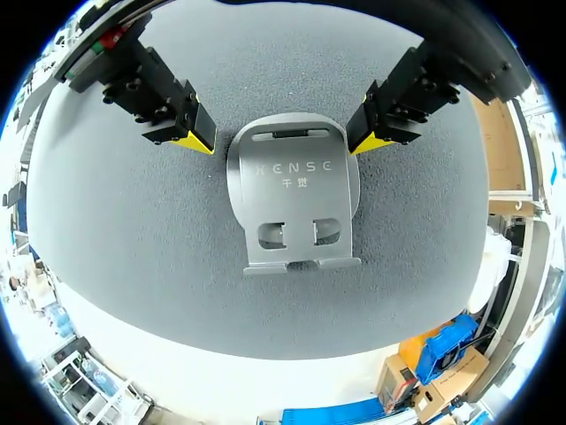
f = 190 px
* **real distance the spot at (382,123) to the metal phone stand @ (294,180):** 2.1 inches.
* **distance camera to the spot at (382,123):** 2.5 inches.
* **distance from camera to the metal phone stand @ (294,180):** 3.8 inches.
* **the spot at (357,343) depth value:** 4.7 inches.
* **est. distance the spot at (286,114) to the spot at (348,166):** 2.1 inches.
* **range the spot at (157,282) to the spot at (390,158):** 7.9 inches.
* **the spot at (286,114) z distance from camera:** 4.3 inches.
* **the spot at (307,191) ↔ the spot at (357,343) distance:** 5.2 inches.
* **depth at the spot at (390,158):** 4.3 inches.
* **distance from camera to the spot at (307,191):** 3.8 inches.
